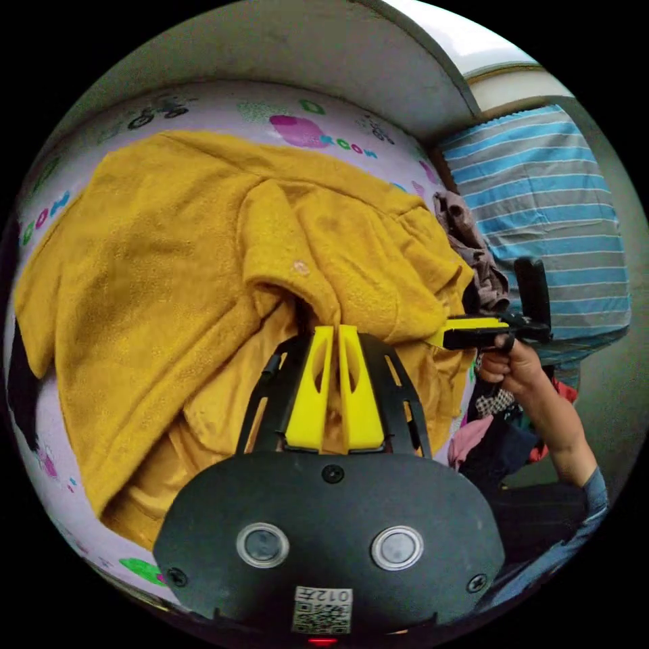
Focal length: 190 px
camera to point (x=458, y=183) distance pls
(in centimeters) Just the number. 61.3
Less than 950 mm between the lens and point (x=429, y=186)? Yes.
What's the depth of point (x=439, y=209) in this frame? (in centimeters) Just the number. 52.6
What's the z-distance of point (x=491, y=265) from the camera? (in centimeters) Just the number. 51.7
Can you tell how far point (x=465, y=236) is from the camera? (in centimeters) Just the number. 49.4
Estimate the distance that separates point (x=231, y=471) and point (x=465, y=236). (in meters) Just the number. 0.765
